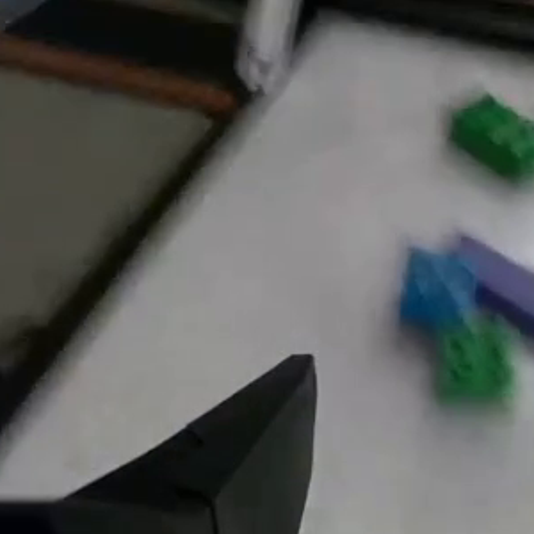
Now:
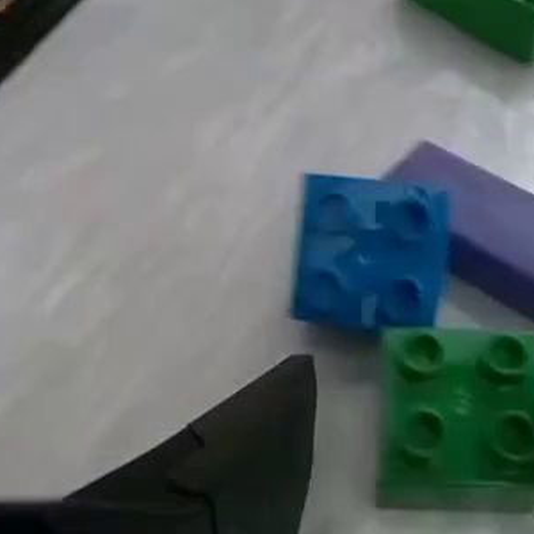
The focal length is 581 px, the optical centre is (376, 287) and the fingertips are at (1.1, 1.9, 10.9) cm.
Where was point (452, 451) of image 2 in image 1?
[472, 380]
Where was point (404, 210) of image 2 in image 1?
[453, 267]
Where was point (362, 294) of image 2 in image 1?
[431, 307]
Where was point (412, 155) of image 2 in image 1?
[460, 244]
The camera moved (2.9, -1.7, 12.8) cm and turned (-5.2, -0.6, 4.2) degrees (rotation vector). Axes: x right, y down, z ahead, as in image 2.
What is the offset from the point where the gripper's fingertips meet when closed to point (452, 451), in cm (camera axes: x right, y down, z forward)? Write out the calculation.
In image 1: (472, 380)
Lens distortion: small
Without the rotation = (472, 380) rotated by (5.2, 0.6, -4.2) degrees = (482, 319)
Parallax in y = 319 − 451 = -132 px
Pixels from centre = 319 − 287 = 32 px
Depth = (focal length × move down − pixels from centre × move ahead) / parallax = (581 × (-1.7) − 32 × 12.8) / (-132) = (-987.7 − 409.6) / (-132) = -1397.3 / (-132) = 10.6 cm
Right of the camera = (x − centre x) × depth / focal length = (452 − 376) × 10.6 / 581 = 1.4 cm
Down from the camera = (y − centre y) × depth / focal length = (451 − 287) × 10.6 / 581 = 3.0 cm
Offset = (right, down, depth) − fingertips = (1.4, 3.0, 10.6) − (1.1, 1.9, 10.9) = (0.3, 1.1, -0.3) cm
Between the fingers? yes
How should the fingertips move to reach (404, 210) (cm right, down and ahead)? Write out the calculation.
In image 1: (453, 267)
Lens distortion: small
Without the rotation = (453, 267) rotated by (5.2, 0.6, -4.2) degrees = (456, 208)
Parallax in x = 456 − 404 = 52 px
Pixels from centre = 456 − 376 = 80 px
Depth = (focal length × move right − pixels from centre × move ahead) / parallax = (581 × 2.9 − 80 × 12.8) / 52 = (1684.9 − 1024) / 52 = 660.9 / 52 = 12.7 cm
Right of the camera = (x − centre x) × depth / focal length = (404 − 376) × 12.7 / 581 = 0.6 cm
Down from the camera = (y − centre y) × depth / focal length = (210 − 287) × 12.7 / 581 = -1.7 cm
Offset = (right, down, depth) − fingertips = (0.6, -1.7, 12.7) − (1.1, 1.9, 10.9) = (-0.5, -3.6, 1.8) cm
Between the fingers? no
